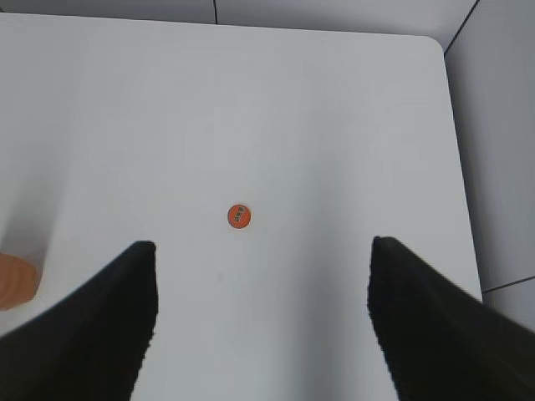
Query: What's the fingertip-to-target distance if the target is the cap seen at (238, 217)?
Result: 40.9 centimetres
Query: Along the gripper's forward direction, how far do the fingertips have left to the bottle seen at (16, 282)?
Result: 27.6 centimetres
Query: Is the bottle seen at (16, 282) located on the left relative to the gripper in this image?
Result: yes
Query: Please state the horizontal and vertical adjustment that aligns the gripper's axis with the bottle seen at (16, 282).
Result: left: 26.9 centimetres / down: 21.2 centimetres
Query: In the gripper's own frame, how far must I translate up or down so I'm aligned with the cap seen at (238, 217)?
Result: down: 18.3 centimetres
